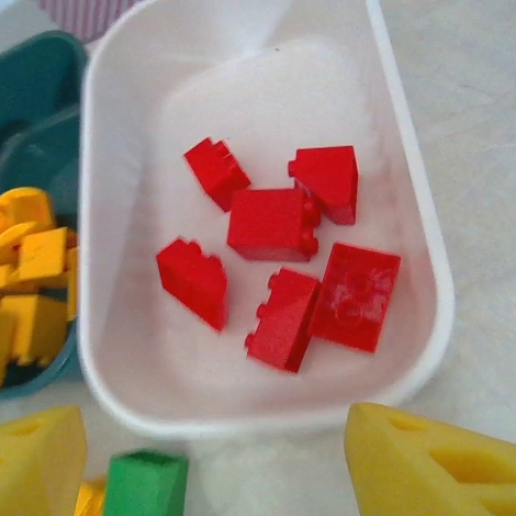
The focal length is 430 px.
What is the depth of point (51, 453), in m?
0.075
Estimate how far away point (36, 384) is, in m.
0.219
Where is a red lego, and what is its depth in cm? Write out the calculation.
Pixel: (361, 275)
Edges: (340, 343), (367, 249)
Size in the image = sqrt((367 - 340)^2 + (343 - 249)^2) = 98 px
Real size ≈ 4.6 cm
Depth = focal length * real size / size in the image = 430 * 4.6 / 98 = 20.2 cm
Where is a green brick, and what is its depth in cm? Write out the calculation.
Pixel: (147, 480)
Edges: (107, 486), (184, 495)
Size in the image = sqrt((184 - 107)^2 + (495 - 486)^2) = 78 px
Real size ≈ 4.2 cm
Depth = focal length * real size / size in the image = 430 * 4.2 / 78 = 23.2 cm
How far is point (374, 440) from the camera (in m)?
0.078
